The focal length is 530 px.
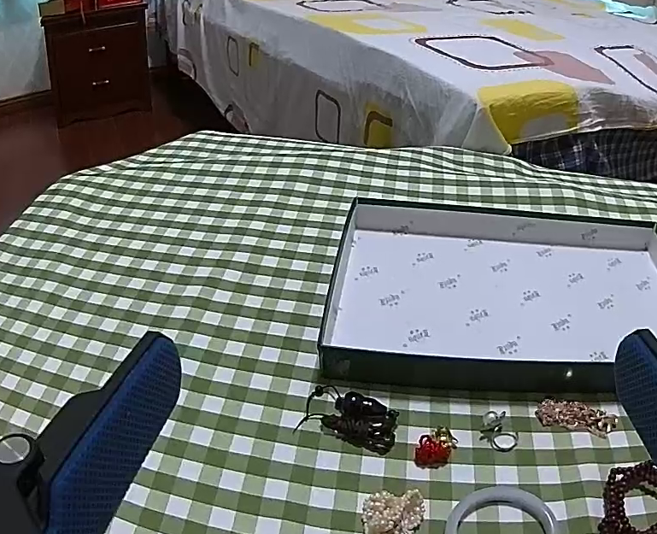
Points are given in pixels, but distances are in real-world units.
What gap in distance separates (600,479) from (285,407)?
0.22 metres

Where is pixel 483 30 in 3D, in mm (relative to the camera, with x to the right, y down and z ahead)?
(350, -539, 1081)

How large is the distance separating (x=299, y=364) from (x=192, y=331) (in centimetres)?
9.4

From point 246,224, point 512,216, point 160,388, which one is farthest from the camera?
point 246,224

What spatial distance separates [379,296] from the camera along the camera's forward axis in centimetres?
45.8

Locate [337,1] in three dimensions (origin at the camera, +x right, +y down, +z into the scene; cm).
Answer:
(0.9, -73.0, 132.7)

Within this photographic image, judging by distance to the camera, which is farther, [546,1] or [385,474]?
[546,1]

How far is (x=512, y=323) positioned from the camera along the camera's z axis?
1.397 ft

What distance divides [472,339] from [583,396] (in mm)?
101

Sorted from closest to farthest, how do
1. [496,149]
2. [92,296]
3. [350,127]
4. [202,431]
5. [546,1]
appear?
[202,431]
[92,296]
[496,149]
[350,127]
[546,1]

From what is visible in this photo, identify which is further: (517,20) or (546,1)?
(546,1)

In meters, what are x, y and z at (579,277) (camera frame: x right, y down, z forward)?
(0.242, 0.015, 0.472)

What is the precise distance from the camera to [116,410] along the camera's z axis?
9.1 cm

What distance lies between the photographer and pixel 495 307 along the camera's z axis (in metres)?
0.44

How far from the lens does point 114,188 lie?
60.6cm

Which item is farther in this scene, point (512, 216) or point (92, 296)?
point (512, 216)

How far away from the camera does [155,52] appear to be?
7.543 ft

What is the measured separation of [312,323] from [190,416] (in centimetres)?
13.0

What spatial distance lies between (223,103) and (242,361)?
1385 millimetres

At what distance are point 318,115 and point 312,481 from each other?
887 millimetres

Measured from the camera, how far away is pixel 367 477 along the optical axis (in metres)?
0.32

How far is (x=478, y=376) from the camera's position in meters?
0.36

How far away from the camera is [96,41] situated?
1.88 m
